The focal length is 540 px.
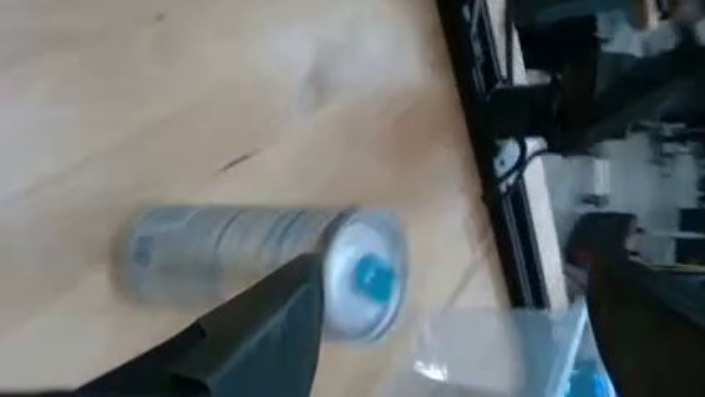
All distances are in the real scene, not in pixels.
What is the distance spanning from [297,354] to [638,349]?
5.4 centimetres

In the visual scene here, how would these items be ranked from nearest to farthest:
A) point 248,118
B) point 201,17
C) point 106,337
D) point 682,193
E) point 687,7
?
point 687,7, point 106,337, point 201,17, point 248,118, point 682,193

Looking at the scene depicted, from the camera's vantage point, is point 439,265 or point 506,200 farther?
point 506,200

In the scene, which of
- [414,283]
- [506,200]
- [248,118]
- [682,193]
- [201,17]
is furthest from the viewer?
[682,193]

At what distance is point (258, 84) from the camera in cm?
33.2

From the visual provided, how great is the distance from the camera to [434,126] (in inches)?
19.59

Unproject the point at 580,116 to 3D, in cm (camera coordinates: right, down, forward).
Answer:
(20.6, -7.4, 47.5)

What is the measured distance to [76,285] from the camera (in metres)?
0.252

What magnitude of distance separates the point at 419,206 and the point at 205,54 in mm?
244

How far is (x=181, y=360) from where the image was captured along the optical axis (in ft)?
0.216

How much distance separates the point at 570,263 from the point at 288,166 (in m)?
3.468

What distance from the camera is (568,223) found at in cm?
336.4

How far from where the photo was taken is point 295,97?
1.171 feet

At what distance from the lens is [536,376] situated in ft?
1.203

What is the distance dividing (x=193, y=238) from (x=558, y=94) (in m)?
0.395

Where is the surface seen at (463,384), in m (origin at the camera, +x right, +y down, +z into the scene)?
(0.084, 0.140, 0.408)

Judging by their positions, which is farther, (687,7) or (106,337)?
(106,337)

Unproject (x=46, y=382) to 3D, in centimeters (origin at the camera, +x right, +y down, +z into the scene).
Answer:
(-13.0, 7.8, 24.4)

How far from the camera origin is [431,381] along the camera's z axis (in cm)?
43.9

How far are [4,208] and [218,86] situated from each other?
4.84 inches

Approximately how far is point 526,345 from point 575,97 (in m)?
0.231

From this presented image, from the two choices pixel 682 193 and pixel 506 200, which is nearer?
pixel 506 200

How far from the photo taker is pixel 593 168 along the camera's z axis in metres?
3.653
